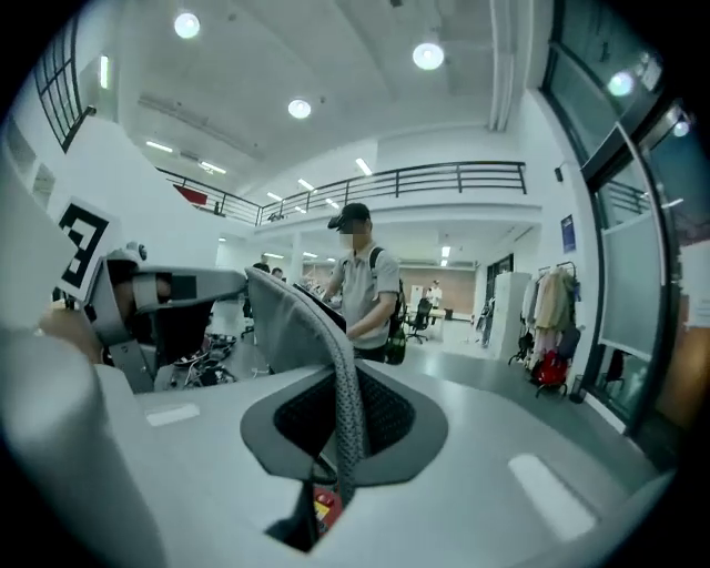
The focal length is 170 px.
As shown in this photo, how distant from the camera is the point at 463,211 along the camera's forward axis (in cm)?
233.8

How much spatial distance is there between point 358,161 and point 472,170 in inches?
147.56

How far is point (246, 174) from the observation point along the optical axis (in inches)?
222.29

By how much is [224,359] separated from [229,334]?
937 mm

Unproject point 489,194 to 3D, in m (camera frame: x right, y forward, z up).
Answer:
(2.151, 2.043, 1.328)

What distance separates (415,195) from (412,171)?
2.502ft

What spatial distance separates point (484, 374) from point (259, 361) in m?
2.868

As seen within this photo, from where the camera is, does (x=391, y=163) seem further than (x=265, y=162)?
No

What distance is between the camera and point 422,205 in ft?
8.610

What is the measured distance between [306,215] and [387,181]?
2.018 metres

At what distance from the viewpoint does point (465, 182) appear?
2455 millimetres

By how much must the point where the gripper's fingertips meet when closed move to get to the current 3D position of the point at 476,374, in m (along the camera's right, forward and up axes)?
(1.618, 1.618, -1.204)

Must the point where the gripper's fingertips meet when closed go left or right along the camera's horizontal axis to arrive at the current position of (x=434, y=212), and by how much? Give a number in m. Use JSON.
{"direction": "right", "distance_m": 1.383}

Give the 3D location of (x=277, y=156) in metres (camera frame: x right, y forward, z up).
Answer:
(-2.572, 4.668, 4.146)

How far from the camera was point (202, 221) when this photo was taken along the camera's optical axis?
275.1cm

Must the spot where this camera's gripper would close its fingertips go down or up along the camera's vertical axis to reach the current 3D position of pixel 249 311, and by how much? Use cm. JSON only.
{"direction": "down", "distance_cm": 47.0}

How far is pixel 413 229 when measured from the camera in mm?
3216

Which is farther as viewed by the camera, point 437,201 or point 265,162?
point 265,162

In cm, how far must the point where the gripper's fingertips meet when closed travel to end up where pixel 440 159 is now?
390.9

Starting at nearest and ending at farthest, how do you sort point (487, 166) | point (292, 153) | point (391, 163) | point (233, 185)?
1. point (487, 166)
2. point (391, 163)
3. point (292, 153)
4. point (233, 185)

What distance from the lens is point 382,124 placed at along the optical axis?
122.53 inches

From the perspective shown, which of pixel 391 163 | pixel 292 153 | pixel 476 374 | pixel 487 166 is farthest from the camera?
pixel 292 153

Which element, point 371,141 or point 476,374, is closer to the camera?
point 476,374

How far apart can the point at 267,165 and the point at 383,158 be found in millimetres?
4466

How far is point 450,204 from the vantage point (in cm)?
239.4

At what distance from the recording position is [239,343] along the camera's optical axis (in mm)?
2049

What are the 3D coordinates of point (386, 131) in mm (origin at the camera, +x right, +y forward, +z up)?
(772, 3123, 3443)
